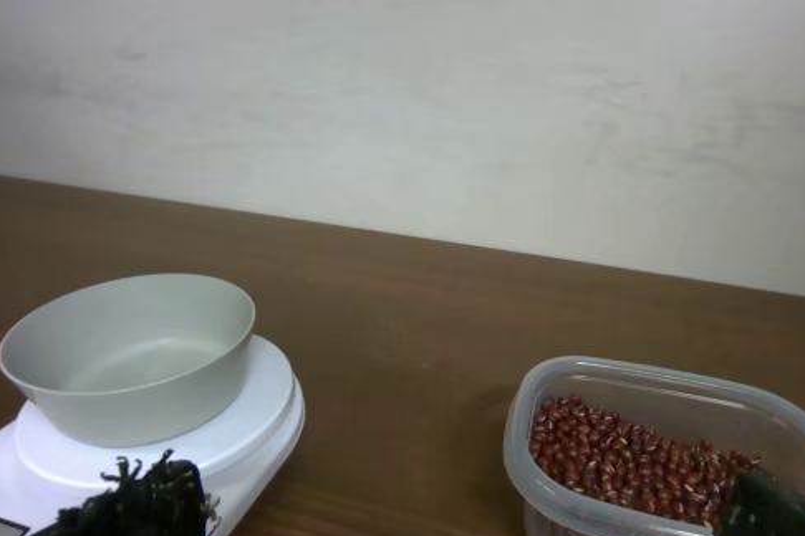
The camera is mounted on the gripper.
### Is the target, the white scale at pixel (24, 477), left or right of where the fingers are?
Left

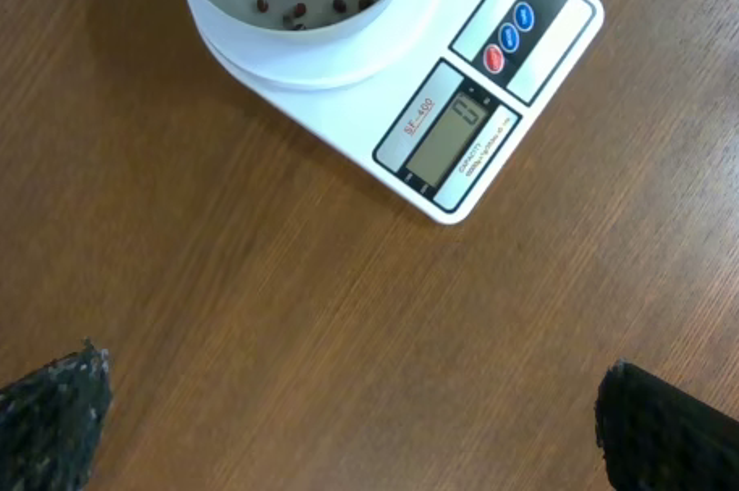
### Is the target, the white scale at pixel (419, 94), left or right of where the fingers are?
Right

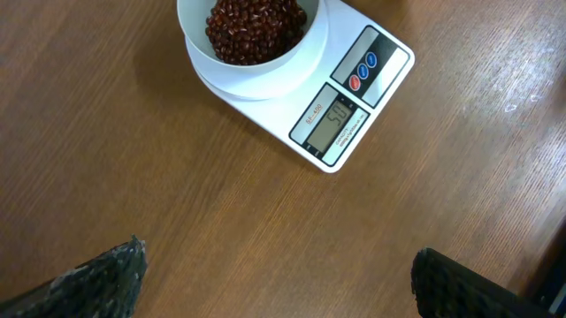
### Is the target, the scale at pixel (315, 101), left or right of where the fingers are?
Right

